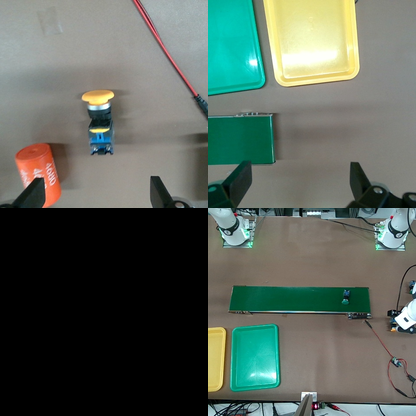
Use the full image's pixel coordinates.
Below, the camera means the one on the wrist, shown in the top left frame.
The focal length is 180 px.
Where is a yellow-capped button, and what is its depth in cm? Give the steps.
Position in the image: (98, 121)
Edges: (98, 90), (98, 154)
Size in pixels = 154 − 90 = 64 px
Actual size ≈ 8.1 cm
Distance = focal length × actual size ÷ size in pixels = 180 × 8.1 ÷ 64 = 22.8 cm
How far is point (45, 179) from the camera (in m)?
0.243
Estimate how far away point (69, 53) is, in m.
0.222
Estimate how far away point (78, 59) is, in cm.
22.4
